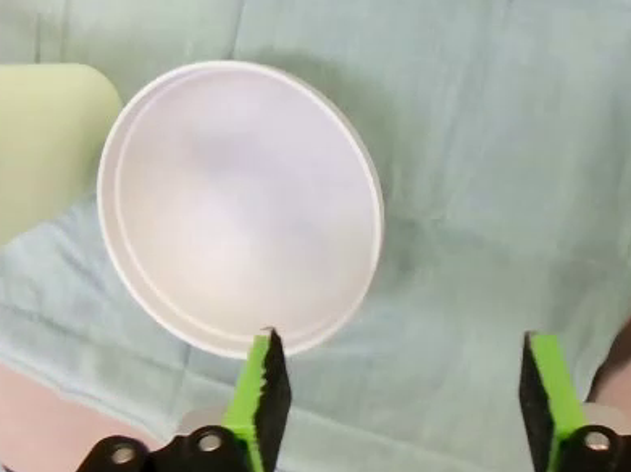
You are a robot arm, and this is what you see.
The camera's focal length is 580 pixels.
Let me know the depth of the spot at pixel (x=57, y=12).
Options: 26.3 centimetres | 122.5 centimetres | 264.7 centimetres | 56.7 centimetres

26.3 centimetres

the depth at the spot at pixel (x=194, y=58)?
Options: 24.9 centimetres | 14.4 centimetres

24.9 centimetres

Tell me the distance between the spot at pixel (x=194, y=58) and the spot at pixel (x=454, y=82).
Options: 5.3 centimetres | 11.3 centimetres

11.3 centimetres

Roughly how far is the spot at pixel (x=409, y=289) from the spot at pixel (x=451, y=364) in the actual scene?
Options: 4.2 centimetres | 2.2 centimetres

4.2 centimetres

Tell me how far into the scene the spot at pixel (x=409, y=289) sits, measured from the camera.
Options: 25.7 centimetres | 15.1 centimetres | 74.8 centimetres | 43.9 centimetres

25.7 centimetres

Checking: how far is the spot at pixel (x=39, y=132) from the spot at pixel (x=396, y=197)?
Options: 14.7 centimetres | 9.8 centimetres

14.7 centimetres

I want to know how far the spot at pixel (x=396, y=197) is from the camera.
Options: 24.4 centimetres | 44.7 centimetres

24.4 centimetres

